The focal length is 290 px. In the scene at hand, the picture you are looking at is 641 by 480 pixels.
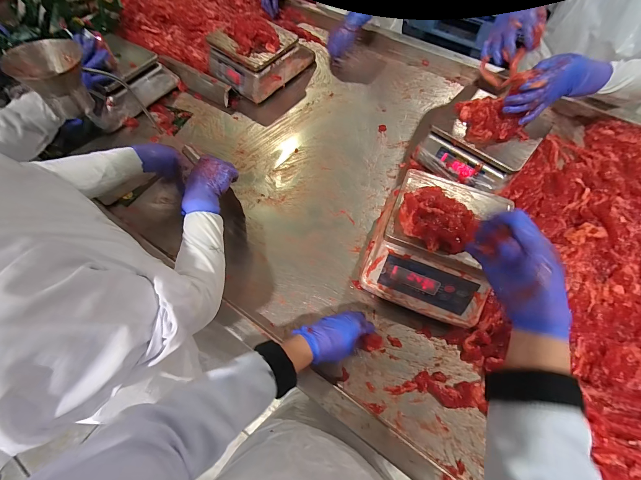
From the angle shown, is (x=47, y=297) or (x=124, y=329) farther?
(x=124, y=329)

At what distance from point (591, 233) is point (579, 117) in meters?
0.433

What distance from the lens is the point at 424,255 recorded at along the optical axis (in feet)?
1.677

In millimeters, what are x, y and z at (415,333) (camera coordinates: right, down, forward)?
(187, 186, 570)

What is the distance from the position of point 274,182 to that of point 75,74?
44.5 cm

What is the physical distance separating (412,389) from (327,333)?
21.3 centimetres

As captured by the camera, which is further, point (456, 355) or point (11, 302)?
point (456, 355)

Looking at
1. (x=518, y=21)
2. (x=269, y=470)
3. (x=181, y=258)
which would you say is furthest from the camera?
(x=518, y=21)

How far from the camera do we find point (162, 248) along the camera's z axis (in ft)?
2.136

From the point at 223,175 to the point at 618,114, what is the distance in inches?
40.84

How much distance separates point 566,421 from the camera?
0.280 meters

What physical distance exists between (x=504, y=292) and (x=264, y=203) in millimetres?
533

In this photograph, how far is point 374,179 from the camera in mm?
755

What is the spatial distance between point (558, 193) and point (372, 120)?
0.501 m

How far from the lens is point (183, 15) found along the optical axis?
97.4 centimetres

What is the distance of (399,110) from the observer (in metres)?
0.866

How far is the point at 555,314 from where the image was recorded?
0.316 meters

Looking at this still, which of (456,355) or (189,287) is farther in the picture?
(456,355)

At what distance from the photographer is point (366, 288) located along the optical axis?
22.95 inches

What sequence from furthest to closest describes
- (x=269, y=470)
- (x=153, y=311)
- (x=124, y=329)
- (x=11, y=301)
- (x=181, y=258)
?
(x=181, y=258) → (x=153, y=311) → (x=124, y=329) → (x=269, y=470) → (x=11, y=301)

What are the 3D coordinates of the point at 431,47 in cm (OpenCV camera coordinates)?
(35.9, -62.0, 92.9)

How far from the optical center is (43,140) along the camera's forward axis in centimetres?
64.0

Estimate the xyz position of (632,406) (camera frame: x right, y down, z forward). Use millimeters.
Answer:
(501, 267, 464)
